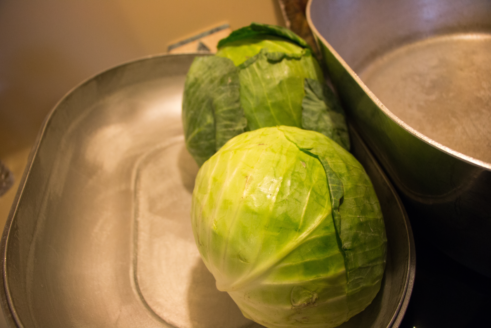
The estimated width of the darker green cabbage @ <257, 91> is 6 inches.
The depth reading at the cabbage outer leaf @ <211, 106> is 16 inches.
